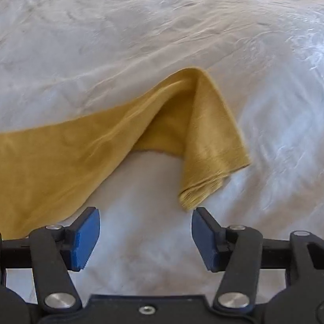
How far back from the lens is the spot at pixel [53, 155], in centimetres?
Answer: 30.5
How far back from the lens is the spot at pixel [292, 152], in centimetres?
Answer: 24.3
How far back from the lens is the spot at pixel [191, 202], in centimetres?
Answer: 23.6
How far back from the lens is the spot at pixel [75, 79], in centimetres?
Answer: 36.6
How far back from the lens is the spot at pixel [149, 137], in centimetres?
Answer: 27.9
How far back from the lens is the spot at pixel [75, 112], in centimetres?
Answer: 33.5
